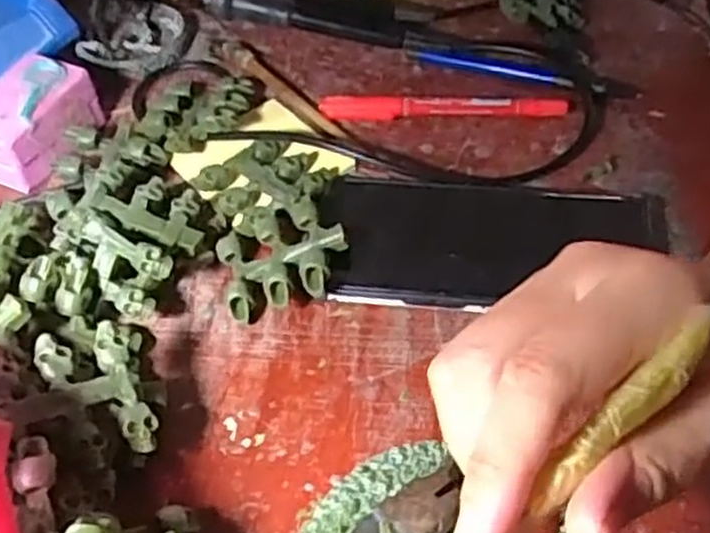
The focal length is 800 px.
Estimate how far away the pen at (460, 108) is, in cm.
46.2
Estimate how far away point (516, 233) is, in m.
0.387
